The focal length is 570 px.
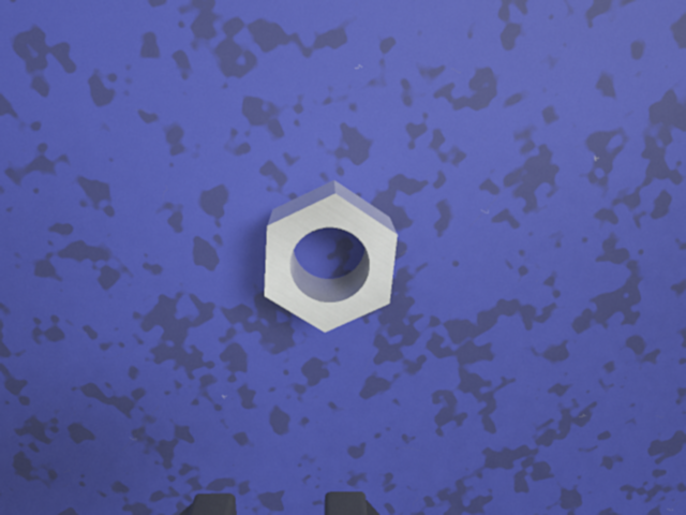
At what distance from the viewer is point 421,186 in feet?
0.614

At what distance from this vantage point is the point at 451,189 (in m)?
0.188

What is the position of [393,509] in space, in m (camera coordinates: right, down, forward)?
(0.020, 0.100, 0.229)

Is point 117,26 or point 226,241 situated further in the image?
point 226,241

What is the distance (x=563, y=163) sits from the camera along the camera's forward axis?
0.186 m

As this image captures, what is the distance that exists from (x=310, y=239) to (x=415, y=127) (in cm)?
5.0

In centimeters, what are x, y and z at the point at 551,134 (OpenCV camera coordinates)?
(6.6, -3.9, 18.3)

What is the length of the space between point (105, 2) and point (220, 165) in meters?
0.056

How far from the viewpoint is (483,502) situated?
0.230 m

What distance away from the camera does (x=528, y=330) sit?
0.675 ft

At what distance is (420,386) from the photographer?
212mm

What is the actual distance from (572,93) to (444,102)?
0.132 ft

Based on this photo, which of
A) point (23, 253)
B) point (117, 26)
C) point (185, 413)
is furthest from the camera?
point (185, 413)

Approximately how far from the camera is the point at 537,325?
20.5 centimetres

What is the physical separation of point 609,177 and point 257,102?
0.116 m

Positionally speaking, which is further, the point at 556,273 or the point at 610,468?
the point at 610,468

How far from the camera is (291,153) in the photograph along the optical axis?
18.3cm
